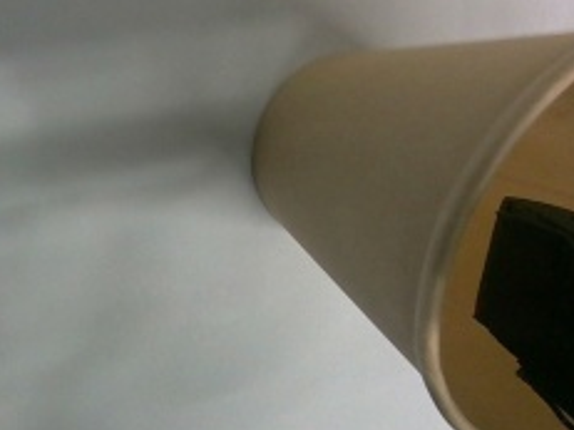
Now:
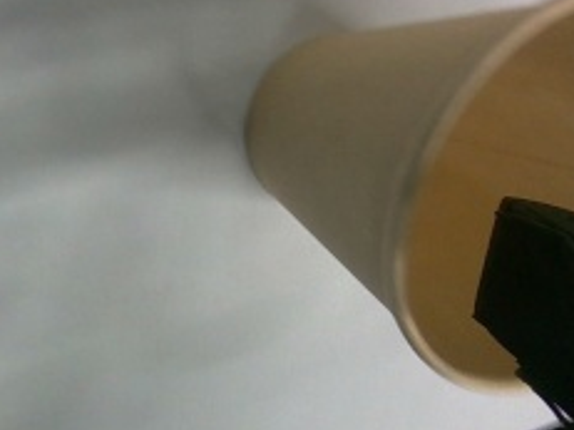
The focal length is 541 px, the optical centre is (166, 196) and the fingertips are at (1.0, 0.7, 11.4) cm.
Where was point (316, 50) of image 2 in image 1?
[331, 70]
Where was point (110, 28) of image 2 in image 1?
[115, 43]
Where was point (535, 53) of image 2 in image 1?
out of view
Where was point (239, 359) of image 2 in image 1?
[238, 391]
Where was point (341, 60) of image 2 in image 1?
[363, 85]
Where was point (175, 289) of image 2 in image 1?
[175, 319]
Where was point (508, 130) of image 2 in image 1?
[540, 165]
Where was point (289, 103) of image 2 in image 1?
[302, 130]
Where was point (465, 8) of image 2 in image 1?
[491, 31]
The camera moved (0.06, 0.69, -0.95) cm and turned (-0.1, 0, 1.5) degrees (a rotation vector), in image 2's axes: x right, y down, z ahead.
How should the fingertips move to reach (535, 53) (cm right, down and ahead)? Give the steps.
Same point in image 1: out of view, so can't triangulate
Depth by eye ≈ 12.2 cm
Right of the camera = (x - centre x) * depth / focal length = (535 - 166) * 12.2 / 541 = 8.3 cm
Down from the camera = (y - centre y) * depth / focal length = (53 - 196) * 12.2 / 541 = -3.2 cm
Offset = (right, down, depth) - fingertips = (8.3, -3.2, 12.2) - (1.0, 0.7, 11.4) = (7.3, -3.9, 0.8) cm
Between the fingers? no
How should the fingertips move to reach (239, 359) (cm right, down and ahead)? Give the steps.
Same point in image 1: (238, 391)
Lens distortion: small
With the camera's turn undone = (238, 391) rotated by (0.1, 0, -1.5) degrees = (243, 388)
Parallax in y = 388 - 359 = 29 px
Pixels from centre = 388 - 196 = 192 px
Depth = (focal length * move down - pixels from centre * move ahead) / parallax = (541 * 0.69 - 192 * (-0.95)) / 29 = (373.29 - (-182.4)) / 29 = 555.69 / 29 = 19.2 cm
Right of the camera = (x - centre x) * depth / focal length = (239 - 166) * 19.2 / 541 = 2.6 cm
Down from the camera = (y - centre y) * depth / focal length = (359 - 196) * 19.2 / 541 = 5.8 cm
Offset = (right, down, depth) - fingertips = (2.6, 5.8, 19.2) - (1.0, 0.7, 11.4) = (1.6, 5.1, 7.8) cm
Between the fingers? no
